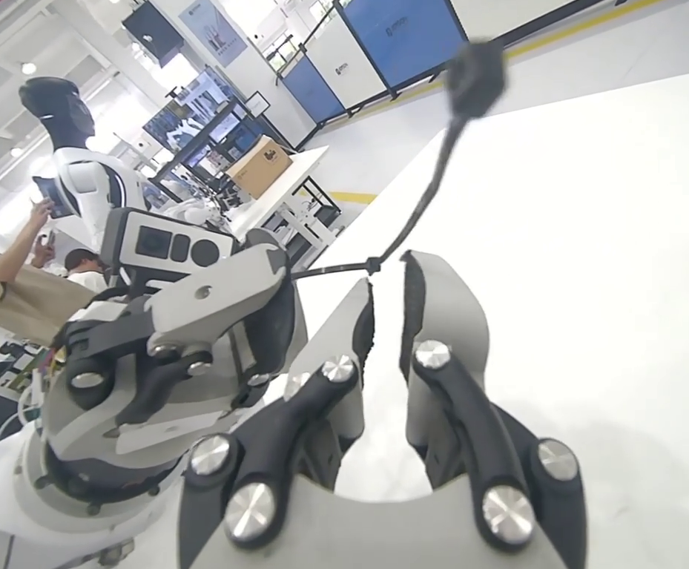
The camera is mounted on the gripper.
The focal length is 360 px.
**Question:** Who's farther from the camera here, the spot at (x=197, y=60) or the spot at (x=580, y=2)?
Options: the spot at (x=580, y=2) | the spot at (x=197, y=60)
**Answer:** the spot at (x=197, y=60)

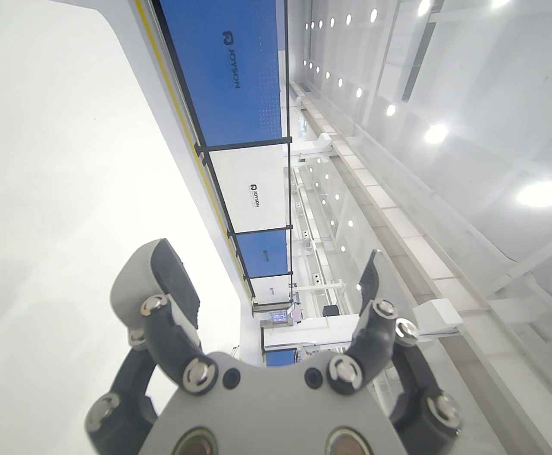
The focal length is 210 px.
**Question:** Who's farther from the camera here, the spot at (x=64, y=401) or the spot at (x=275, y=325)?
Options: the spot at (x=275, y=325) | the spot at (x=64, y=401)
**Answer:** the spot at (x=275, y=325)

